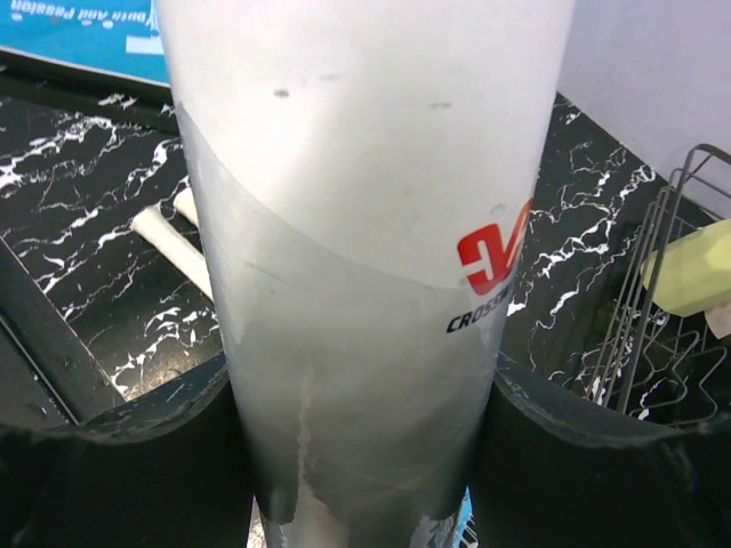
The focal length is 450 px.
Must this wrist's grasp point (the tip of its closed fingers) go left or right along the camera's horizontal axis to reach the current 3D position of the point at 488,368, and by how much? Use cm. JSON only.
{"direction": "right", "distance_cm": 2.3}

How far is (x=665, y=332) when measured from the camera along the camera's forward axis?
1.716 feet

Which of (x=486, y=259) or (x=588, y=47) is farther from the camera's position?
(x=588, y=47)

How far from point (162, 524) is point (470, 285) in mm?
57

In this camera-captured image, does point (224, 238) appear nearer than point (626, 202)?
Yes

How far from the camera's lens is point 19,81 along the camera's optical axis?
0.512 meters

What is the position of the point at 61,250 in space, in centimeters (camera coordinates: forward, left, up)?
(44.0, 30.7, 2.8)

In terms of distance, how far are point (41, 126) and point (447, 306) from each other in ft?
1.961

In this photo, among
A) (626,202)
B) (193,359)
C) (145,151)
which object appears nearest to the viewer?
(193,359)

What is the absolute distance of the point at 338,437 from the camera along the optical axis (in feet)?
0.247

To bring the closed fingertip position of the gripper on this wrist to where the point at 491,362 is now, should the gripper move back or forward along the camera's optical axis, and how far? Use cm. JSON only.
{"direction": "back", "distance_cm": 6.6}

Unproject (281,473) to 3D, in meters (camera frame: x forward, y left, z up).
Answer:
(0.088, 0.017, -0.038)

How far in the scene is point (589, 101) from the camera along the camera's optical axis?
655 millimetres

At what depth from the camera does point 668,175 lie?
0.636m

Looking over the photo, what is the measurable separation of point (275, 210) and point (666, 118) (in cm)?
70.8

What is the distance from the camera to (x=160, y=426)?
0.224 feet

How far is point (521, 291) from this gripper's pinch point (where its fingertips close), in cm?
40.8

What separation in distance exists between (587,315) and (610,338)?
3.6 cm

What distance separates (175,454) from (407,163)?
0.172 feet

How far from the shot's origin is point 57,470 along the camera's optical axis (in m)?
0.045

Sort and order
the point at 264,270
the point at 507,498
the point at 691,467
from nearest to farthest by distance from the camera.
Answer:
the point at 691,467 < the point at 264,270 < the point at 507,498

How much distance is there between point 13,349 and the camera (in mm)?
395

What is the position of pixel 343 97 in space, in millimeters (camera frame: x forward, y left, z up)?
(47, 3, 19)

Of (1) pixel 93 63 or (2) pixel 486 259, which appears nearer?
(2) pixel 486 259

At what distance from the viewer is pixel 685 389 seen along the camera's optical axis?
1.458 feet

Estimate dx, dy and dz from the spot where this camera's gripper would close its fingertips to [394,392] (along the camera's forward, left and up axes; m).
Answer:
(-0.079, -0.006, 0.002)

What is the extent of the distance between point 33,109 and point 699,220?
852 mm
